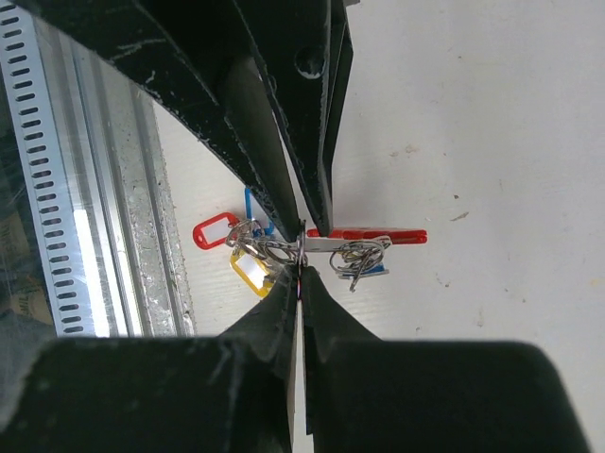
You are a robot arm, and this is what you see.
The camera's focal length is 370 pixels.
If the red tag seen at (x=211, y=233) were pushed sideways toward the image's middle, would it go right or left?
right
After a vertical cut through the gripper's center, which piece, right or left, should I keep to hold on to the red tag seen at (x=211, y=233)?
left
